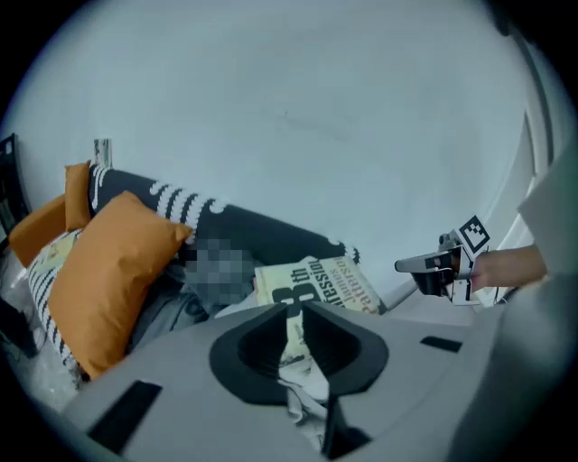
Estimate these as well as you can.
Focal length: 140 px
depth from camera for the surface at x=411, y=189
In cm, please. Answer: 47.4 centimetres
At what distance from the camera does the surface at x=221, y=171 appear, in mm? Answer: 402 millimetres
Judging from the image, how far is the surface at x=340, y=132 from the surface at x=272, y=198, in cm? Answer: 35.3 centimetres
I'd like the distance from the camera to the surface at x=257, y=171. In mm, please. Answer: 410 millimetres
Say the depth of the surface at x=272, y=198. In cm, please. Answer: 43.0 centimetres
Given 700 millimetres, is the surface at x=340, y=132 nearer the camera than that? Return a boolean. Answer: true
